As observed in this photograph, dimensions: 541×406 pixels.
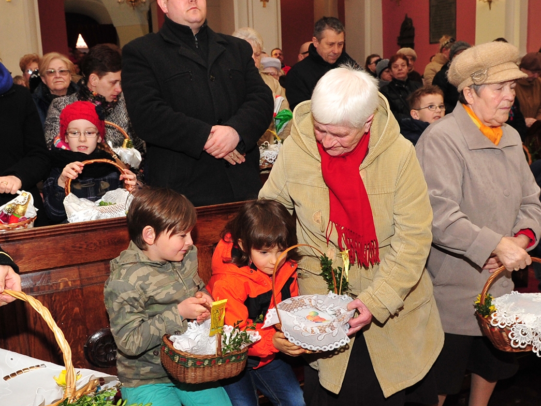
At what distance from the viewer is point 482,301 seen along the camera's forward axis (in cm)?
249

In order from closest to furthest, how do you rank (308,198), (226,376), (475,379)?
(226,376), (308,198), (475,379)

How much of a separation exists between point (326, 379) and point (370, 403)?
8.2 inches

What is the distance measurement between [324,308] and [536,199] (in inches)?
47.6

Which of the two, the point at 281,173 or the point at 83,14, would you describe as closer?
the point at 281,173

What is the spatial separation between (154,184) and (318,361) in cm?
127

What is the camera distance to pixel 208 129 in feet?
9.35

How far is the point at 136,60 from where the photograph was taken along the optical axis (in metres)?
2.96

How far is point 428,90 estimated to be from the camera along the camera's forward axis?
171 inches

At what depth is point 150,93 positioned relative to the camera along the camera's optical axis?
9.45ft

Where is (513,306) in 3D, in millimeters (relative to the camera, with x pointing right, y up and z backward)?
(1046, -445, -2588)

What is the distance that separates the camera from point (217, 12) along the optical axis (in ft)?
40.2

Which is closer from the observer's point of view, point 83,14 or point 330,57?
point 330,57

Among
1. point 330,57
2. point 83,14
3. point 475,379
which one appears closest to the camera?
point 475,379

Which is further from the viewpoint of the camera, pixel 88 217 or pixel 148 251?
pixel 88 217

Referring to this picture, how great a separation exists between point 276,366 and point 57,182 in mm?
1427

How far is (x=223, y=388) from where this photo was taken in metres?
2.35

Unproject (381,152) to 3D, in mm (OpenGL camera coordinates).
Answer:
(408, 186, -2213)

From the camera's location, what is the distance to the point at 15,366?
1.75 metres

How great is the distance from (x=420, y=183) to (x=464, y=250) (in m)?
0.45

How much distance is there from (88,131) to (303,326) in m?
1.74

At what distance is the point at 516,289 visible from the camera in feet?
13.7

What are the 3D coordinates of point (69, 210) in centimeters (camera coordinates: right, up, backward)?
(-89, -3, -264)
